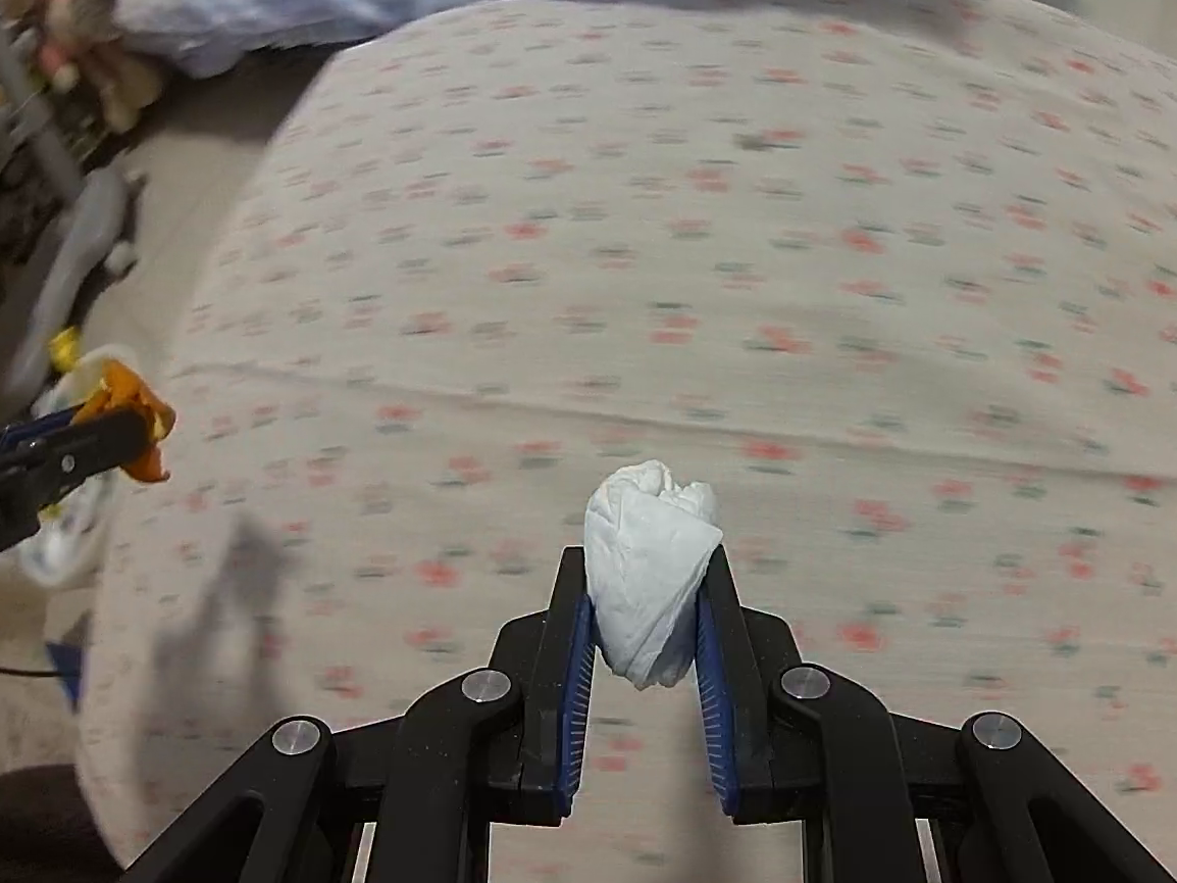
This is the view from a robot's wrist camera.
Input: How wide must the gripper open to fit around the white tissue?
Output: The real width of the white tissue is roughly 0.02 metres.
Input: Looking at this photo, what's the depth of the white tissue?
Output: Seen from the camera, the white tissue lies at a depth of 0.10 metres.
